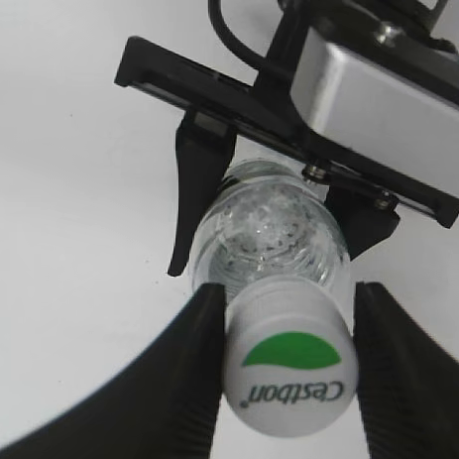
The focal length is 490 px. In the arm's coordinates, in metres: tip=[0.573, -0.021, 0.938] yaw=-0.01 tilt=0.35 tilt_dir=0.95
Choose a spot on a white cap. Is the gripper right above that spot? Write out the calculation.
White cap: pixel (290, 372)
Spot straight below the gripper: (292, 321)
Offset right in the picture: about -0.004 m
Offset up in the picture: about -0.003 m
Picture right, in the arm's axes = (cos(yaw), sin(yaw)) = (cos(-0.01), sin(-0.01)) = (1.000, -0.010)
Picture up, in the arm's axes = (-sin(yaw), cos(yaw)) = (0.010, 1.000)
Move = offset right * picture right + offset up * picture up = -0.004 * (1.000, -0.010) + (-0.003) * (0.010, 1.000) = (-0.004, -0.003) m
Goal = tip + move = (0.573, -0.021) + (-0.004, -0.003) = (0.569, -0.024) m
Distance to move = sqrt((-0.004)^2 + (-0.003)^2) = 0.005 m
Lined up (within 0.02 m)? 0.005 < 0.02, so yes
